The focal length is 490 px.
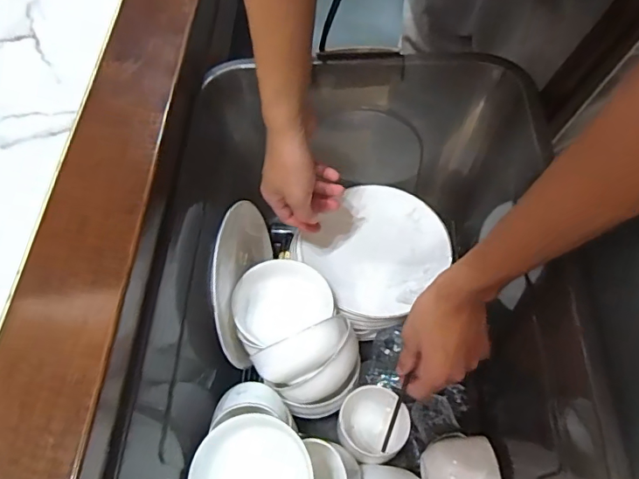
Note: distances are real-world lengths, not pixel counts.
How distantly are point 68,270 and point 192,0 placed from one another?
1.002 feet

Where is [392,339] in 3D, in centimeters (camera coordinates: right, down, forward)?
(8.6, 11.8, 57.6)

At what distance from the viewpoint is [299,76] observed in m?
0.42

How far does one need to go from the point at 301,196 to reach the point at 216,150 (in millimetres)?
113

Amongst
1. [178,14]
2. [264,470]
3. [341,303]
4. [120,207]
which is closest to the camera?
[120,207]

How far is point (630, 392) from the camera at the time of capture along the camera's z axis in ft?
1.05

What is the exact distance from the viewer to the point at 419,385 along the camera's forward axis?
492 mm

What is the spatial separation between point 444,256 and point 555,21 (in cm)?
27.9

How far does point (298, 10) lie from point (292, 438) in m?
0.36

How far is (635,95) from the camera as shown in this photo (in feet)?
0.88

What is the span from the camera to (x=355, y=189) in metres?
0.65

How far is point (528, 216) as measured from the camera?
360 millimetres

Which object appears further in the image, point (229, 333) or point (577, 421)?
point (229, 333)

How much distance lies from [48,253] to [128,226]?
2.40 inches

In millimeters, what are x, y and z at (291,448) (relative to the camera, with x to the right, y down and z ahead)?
(-25, 185, 431)

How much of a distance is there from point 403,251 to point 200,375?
0.29 meters

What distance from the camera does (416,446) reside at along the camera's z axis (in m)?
0.54

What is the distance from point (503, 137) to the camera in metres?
0.51

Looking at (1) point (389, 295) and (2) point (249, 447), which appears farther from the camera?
(1) point (389, 295)

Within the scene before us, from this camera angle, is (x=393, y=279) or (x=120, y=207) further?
(x=393, y=279)

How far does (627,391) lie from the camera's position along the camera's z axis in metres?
0.32

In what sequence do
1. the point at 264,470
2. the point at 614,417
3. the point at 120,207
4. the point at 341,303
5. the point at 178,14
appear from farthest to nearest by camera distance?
the point at 341,303
the point at 178,14
the point at 264,470
the point at 120,207
the point at 614,417

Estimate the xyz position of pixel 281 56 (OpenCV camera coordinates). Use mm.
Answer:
(-32, -152, 405)
